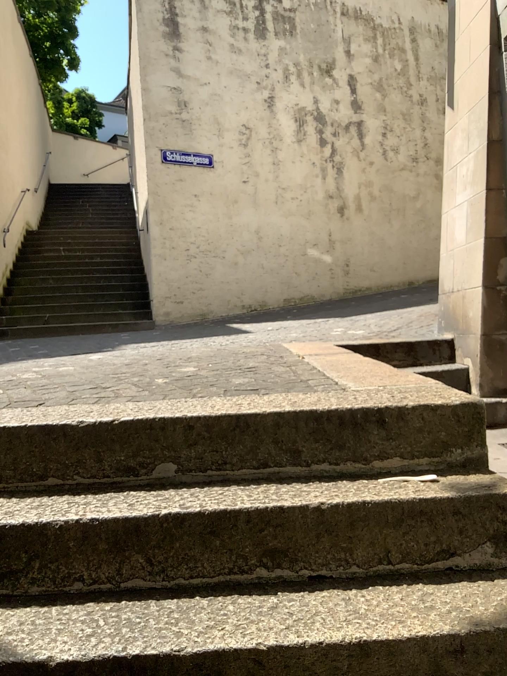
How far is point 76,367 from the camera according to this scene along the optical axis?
2672 millimetres

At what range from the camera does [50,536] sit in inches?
53.4

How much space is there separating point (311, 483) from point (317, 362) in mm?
988

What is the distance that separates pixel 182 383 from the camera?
2.21m

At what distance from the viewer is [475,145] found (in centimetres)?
361

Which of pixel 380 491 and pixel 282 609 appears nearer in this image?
pixel 282 609

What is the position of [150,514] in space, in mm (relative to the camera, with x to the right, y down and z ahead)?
(-251, 432, 1372)

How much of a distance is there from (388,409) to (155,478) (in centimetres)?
69

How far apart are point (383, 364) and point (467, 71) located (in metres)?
2.39

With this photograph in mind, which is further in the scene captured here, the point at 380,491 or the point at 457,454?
the point at 457,454

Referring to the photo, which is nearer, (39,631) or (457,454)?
(39,631)

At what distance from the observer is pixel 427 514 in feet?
4.54

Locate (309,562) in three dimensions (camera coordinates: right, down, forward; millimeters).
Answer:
(132, 550, 1381)

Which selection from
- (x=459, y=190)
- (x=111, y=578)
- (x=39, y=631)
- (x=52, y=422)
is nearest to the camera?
(x=39, y=631)

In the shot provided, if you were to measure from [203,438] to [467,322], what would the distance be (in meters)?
2.63

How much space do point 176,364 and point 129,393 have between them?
2.16ft

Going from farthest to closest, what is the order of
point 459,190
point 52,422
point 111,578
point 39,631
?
point 459,190 > point 52,422 > point 111,578 > point 39,631

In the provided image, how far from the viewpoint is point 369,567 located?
1382mm

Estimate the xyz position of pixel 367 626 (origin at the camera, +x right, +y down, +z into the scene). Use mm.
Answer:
(227, 585, 1146)

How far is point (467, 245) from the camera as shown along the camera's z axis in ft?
12.3

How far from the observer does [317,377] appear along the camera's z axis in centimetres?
216

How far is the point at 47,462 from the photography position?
1.62 metres

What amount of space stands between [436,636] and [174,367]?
1712mm
